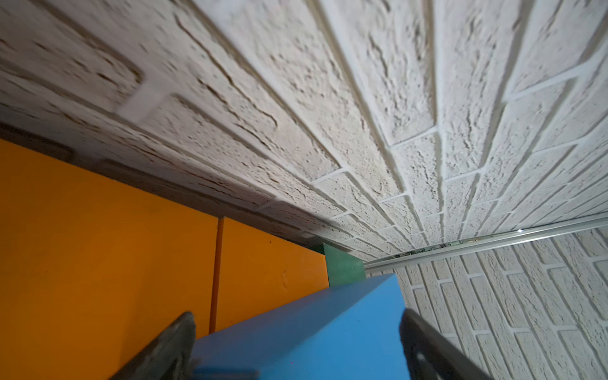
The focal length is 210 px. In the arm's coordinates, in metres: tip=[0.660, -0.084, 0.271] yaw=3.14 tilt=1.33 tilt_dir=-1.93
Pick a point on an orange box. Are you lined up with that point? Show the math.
Orange box: pixel (269, 272)
Where the gripper would land if lowered straight down: (155, 340)
Gap right in the picture ≈ 0.110 m
Gap up in the picture ≈ 0.078 m
Picture right, in the arm's axes = (cos(yaw), sin(yaw)) = (cos(3.14), sin(3.14)) = (-1.000, 0.002)
Picture up, in the arm's axes = (-sin(yaw), cos(yaw)) = (-0.002, -1.000)
Move = gap right × picture right + gap up × picture up = 0.110 × (-1.000, 0.002) + 0.078 × (-0.002, -1.000) = (-0.110, -0.078) m
New position = tip + move = (0.660, -0.084) + (-0.110, -0.078) = (0.550, -0.162) m
Distance to move = √((-0.110)² + (-0.078)²) = 0.135 m
Lined up (within 0.02 m)? 0.135 ≥ 0.02, so no
